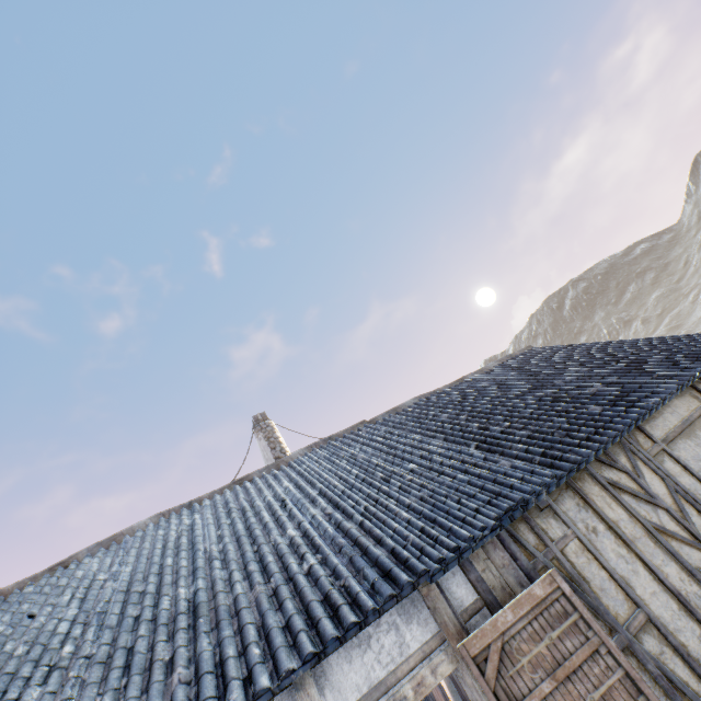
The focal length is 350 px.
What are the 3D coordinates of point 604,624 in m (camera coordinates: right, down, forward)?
(2.58, 2.79, 3.56)

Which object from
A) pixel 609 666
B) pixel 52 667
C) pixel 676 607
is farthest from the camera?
pixel 676 607

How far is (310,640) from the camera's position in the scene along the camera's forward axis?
278 cm

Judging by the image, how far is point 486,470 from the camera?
4461 mm

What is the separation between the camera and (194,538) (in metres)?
5.09

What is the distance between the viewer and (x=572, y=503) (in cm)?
439

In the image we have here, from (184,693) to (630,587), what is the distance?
176 inches

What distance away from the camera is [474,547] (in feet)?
11.0

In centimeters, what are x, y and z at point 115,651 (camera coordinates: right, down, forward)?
(-222, 283, 330)

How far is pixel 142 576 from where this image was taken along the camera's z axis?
14.9 ft

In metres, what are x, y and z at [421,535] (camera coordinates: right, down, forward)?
(0.73, 1.91, 3.62)

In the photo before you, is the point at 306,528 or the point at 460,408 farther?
the point at 460,408

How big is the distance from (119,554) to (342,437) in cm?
426

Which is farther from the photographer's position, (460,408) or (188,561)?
(460,408)

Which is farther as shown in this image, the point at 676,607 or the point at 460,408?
the point at 460,408

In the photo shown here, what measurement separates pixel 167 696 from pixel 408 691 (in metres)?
1.97

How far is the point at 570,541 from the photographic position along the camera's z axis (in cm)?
405

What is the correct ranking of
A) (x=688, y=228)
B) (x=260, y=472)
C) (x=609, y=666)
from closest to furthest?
(x=609, y=666), (x=260, y=472), (x=688, y=228)

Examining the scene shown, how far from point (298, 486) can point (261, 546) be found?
1576 mm

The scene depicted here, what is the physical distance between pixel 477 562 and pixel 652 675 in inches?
69.1

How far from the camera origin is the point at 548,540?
402cm

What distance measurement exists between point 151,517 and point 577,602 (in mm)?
6413

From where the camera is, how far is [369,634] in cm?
328
